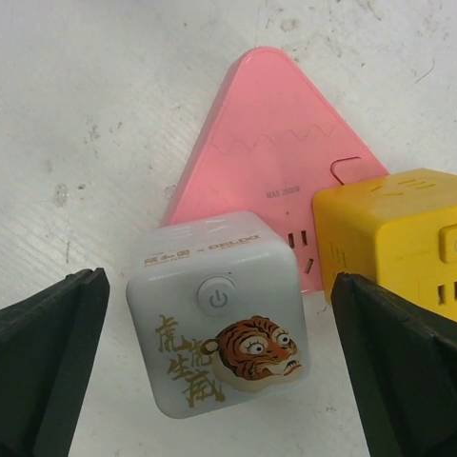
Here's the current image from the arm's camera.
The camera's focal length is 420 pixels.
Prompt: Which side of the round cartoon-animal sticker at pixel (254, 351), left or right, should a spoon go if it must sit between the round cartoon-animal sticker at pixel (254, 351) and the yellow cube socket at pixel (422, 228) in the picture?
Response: Right

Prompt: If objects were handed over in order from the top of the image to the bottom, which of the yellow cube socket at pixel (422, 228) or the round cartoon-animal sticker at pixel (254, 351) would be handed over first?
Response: The yellow cube socket

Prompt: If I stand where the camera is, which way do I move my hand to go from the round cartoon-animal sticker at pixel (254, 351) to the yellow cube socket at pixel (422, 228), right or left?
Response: Right

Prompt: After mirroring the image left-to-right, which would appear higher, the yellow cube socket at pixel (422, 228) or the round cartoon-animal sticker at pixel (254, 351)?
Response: The yellow cube socket

